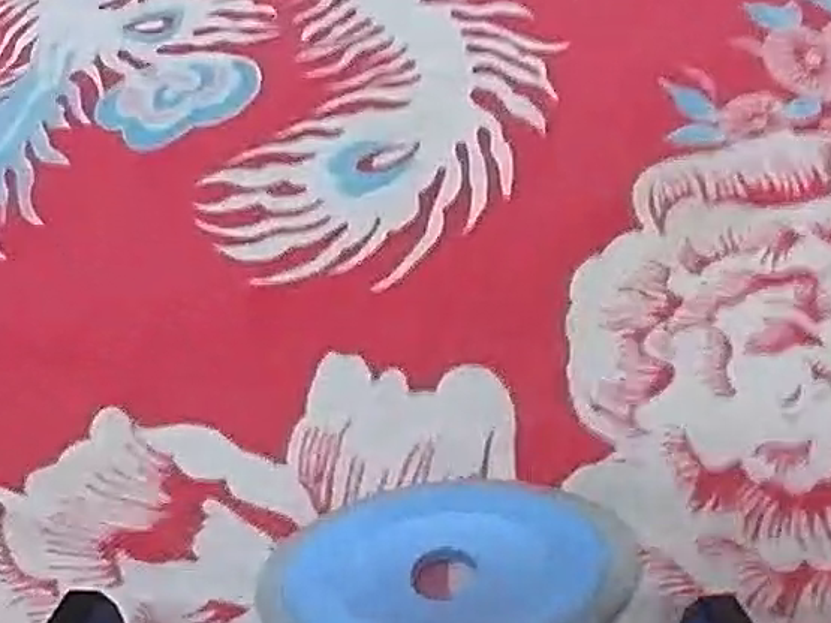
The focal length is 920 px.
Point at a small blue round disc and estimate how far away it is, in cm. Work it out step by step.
Location: (439, 580)
Edge pixels: (258, 611), (635, 550)
Apparent span = √((635 - 258)² + (611 - 550)²) = 382 px
Real span ≈ 5.6 cm
Distance from the camera = focal length × real span / apparent span = 920 × 5.6 / 382 = 13.5 cm
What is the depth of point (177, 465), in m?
0.148
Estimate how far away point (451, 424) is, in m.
0.147
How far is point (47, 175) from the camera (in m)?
0.192
